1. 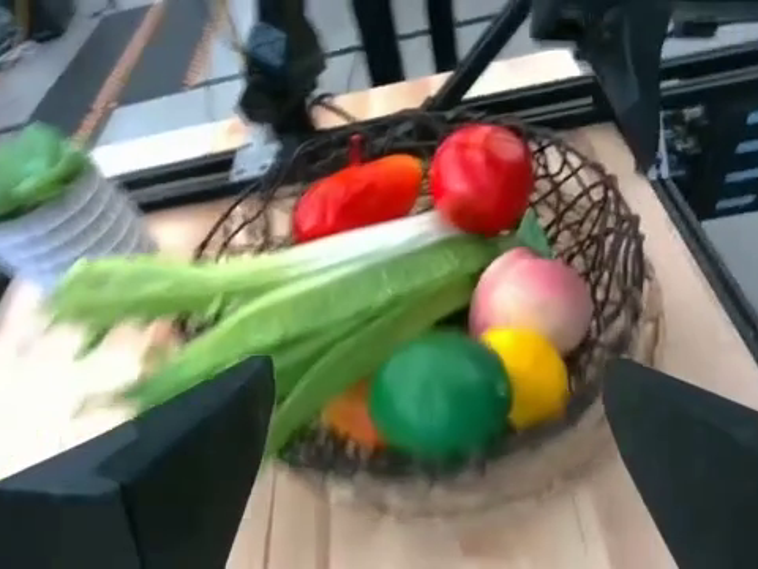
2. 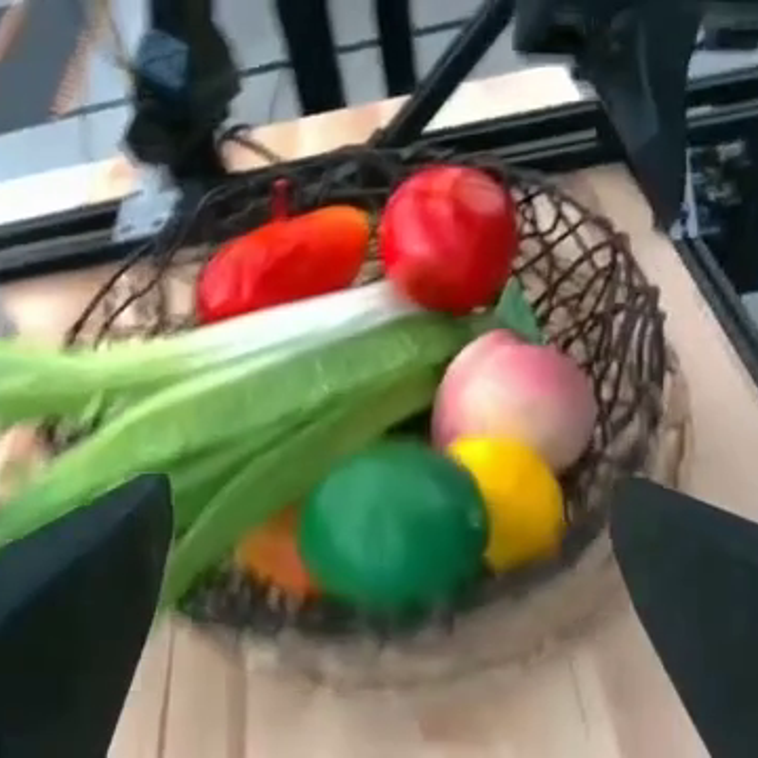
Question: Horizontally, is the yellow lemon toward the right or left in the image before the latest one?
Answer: right

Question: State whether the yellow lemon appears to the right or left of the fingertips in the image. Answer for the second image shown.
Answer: right

